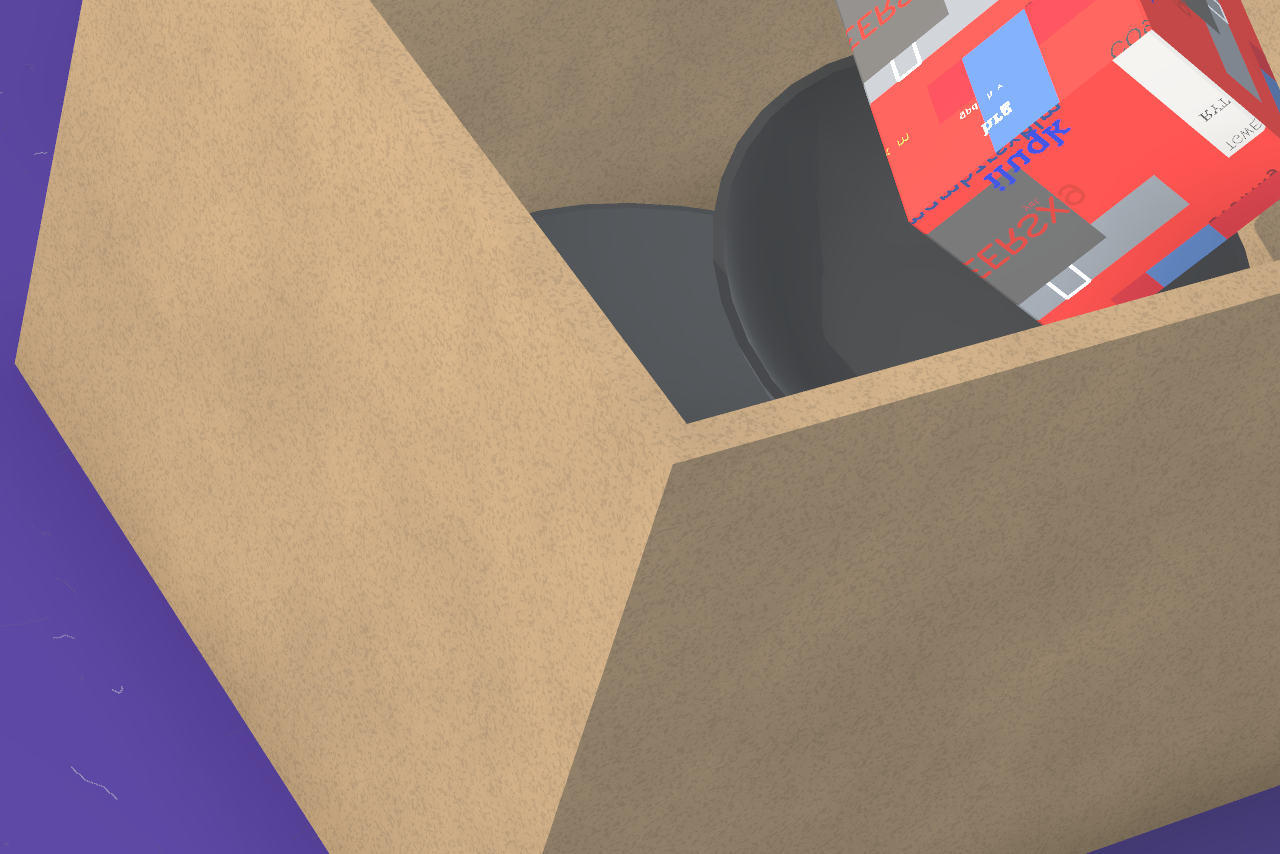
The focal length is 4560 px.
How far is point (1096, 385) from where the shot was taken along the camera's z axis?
3.464 ft

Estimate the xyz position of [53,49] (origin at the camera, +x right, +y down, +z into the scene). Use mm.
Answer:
(-176, -113, 1366)

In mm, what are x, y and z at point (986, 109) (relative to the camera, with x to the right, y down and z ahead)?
(83, -76, 1090)

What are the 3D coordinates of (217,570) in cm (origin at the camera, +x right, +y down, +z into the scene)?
(-11.0, 3.7, 119.0)

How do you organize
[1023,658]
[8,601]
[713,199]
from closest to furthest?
[1023,658] → [8,601] → [713,199]

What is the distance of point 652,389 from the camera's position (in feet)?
3.28

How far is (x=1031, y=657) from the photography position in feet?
3.73

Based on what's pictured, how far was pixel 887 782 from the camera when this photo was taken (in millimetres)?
1142

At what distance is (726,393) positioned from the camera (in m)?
1.28

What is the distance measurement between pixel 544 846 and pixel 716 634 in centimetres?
7.1

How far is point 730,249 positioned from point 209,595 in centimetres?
16.5

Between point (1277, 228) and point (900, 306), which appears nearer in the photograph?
point (900, 306)

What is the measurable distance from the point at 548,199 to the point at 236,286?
0.21m

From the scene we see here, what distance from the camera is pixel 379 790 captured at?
1.14m

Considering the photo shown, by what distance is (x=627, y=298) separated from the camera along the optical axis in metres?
1.28

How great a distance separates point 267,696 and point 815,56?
0.29 m

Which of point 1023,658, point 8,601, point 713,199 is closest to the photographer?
point 1023,658

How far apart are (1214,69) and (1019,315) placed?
0.478ft

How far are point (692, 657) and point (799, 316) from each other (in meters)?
0.17

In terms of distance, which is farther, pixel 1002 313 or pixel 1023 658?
pixel 1002 313

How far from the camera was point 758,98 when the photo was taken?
1.35m

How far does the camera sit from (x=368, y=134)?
1.06 m

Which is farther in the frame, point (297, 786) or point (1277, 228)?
point (1277, 228)
